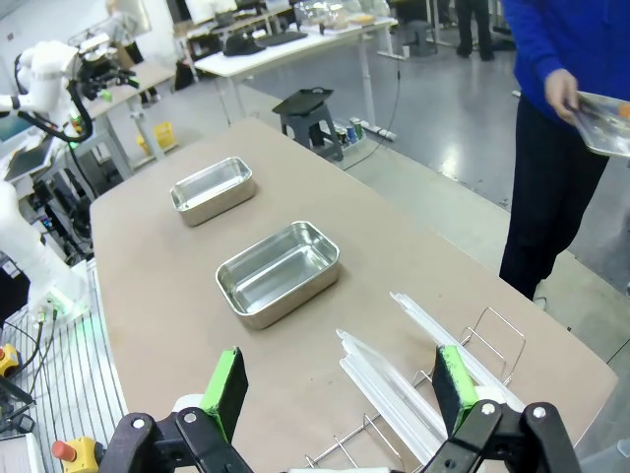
Query: Tell me the distance between the camera and the spot at pixel 351,60. A rough figure will do.
Result: Approx. 3.9 m
Query: Tell me the distance between the camera and the spot at pixel 95,424. A rough figure will do.
Result: Approx. 0.6 m
Query: Tell me the distance between the camera and the spot at pixel 313,124. A rough figure will do.
Result: Approx. 2.3 m
Query: Tell me the distance between the camera and the spot at pixel 173,302. A rough figure will do.
Result: Approx. 0.6 m
Query: Tell me the distance between the camera and the spot at pixel 576,289. A rough figure will do.
Result: Approx. 1.4 m
Query: Tell me the distance between the camera and the spot at pixel 343,126. A rough figure will do.
Result: Approx. 2.5 m
